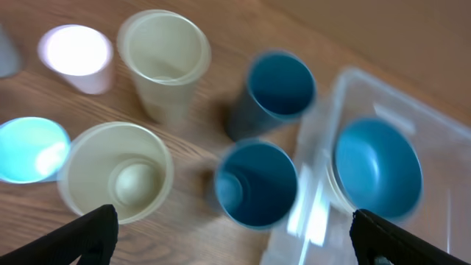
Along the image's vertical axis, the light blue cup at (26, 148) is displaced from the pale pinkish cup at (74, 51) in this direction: down.
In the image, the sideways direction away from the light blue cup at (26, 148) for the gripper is right.
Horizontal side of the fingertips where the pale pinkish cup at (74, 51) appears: left
